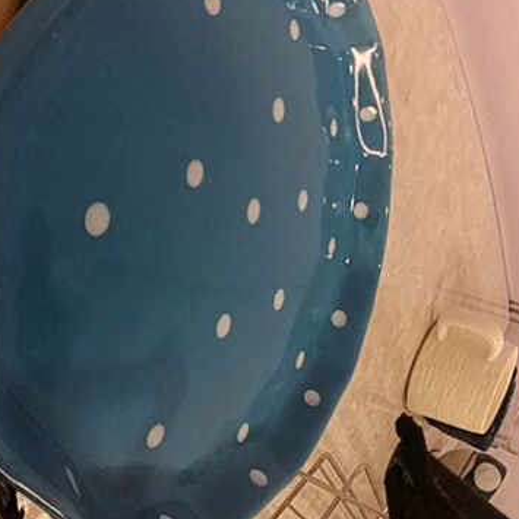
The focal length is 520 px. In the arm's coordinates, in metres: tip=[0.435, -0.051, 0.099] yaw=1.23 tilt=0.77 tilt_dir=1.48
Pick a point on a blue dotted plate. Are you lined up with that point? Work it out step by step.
Blue dotted plate: pixel (176, 144)
Spot straight below the gripper: (109, 410)
Error right in the image ≈ 0.029 m
Error up in the image ≈ 0.058 m
Image right, in the arm's axes = (cos(yaw), sin(yaw)) = (cos(1.23), sin(1.23)) = (0.334, 0.942)
Image up, in the arm's axes = (-sin(yaw), cos(yaw)) = (-0.942, 0.334)
Move = error right · image right + error up · image up = 0.029 · (0.334, 0.942) + 0.058 · (-0.942, 0.334) = (-0.045, 0.047) m
Goal = tip + move = (0.435, -0.051) + (-0.045, 0.047) = (0.390, -0.004) m
Length of the move = √((-0.045)² + 0.047²) = 0.065 m
Lined up (within 0.02 m)? 0.065 ≥ 0.02, so no
